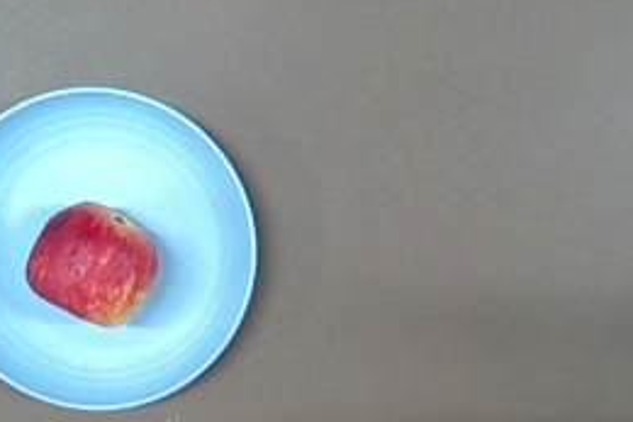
What's the distance to the blue plate from the camera position? Answer in metres.
It's 0.587 metres away.
the apple, width
Answer in metres.
It's about 0.069 metres across.
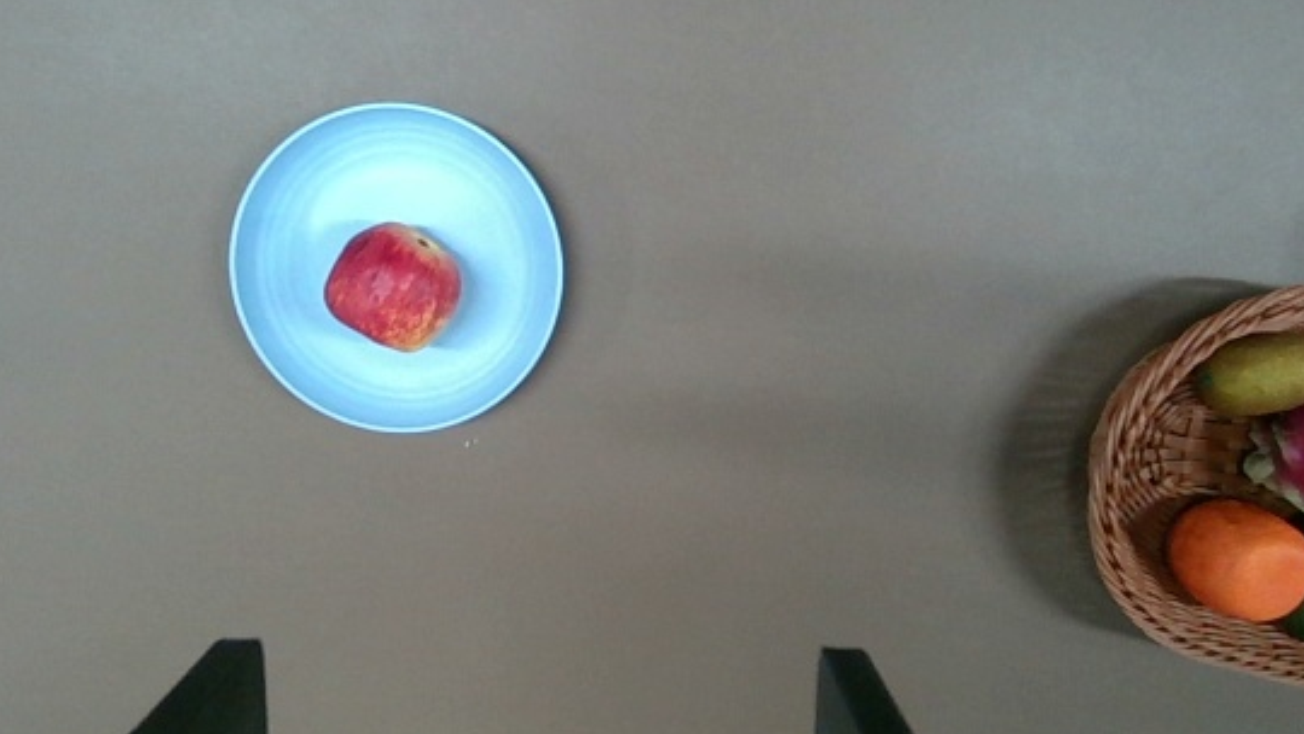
What's the distance to the blue plate from the camera position? Answer in metres.
It's 0.563 metres away.
the blue plate, width
Answer in metres.
It's about 0.199 metres across.
